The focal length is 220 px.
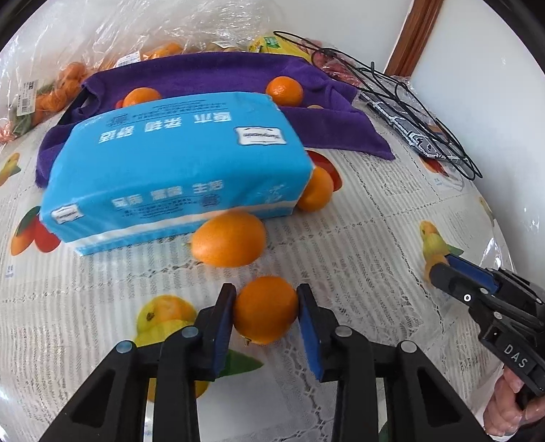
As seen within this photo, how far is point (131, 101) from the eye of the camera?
153 millimetres

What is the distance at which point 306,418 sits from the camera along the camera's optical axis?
88 mm

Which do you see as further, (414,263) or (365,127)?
(365,127)

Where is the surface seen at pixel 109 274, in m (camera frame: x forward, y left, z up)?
(0.113, 0.106, -0.033)

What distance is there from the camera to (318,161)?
20.4 centimetres

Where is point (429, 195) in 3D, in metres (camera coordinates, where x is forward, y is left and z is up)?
(0.225, -0.195, 0.035)

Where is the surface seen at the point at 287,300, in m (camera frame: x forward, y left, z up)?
(0.099, -0.007, -0.037)

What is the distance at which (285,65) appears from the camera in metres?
0.297

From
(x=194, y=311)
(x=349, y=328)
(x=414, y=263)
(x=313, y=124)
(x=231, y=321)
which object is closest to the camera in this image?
(x=349, y=328)

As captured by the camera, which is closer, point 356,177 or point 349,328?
point 349,328

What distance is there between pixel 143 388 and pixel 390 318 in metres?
0.152

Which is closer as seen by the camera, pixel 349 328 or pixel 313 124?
pixel 349 328

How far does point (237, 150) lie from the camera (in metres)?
0.107

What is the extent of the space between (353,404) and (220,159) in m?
0.109

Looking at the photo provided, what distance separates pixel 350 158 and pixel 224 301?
194 mm

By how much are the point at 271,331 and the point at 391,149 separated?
27.3 centimetres

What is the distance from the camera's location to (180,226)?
125 mm

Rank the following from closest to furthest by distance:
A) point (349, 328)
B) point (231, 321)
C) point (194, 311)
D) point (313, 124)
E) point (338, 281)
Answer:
point (349, 328) → point (231, 321) → point (194, 311) → point (338, 281) → point (313, 124)

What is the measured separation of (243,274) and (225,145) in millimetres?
77

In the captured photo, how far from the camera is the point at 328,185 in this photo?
6.11 inches

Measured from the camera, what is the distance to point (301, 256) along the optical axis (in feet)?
0.485

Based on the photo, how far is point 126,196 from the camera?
8.7 centimetres

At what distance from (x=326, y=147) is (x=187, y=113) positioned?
15.0cm
